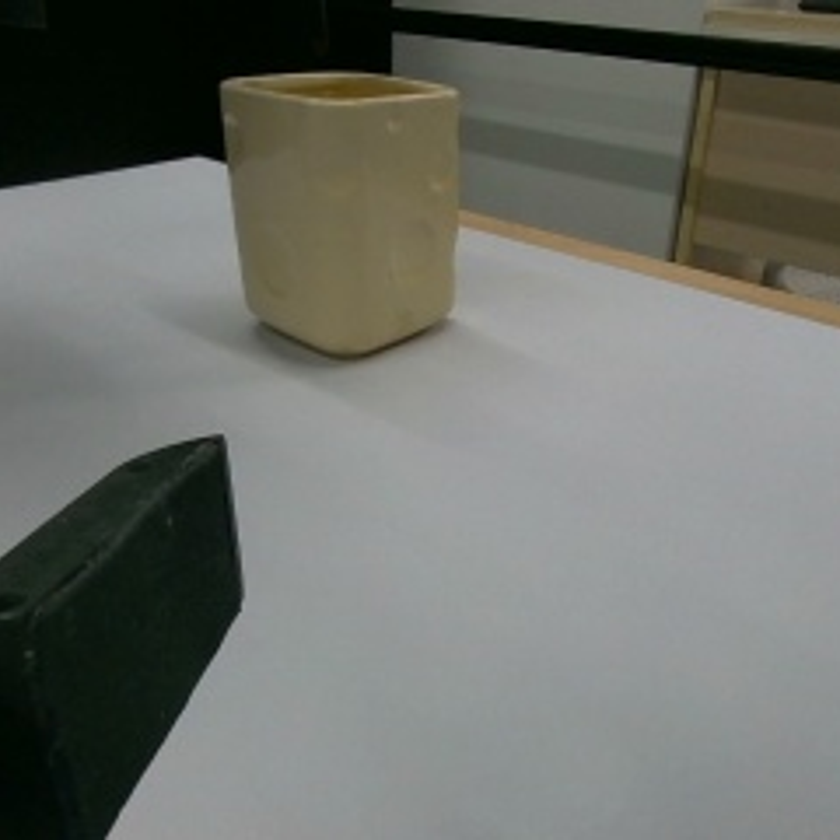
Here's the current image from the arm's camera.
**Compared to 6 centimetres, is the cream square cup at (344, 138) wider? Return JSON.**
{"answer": true}

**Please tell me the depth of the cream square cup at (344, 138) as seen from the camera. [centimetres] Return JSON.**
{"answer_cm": 28.9}

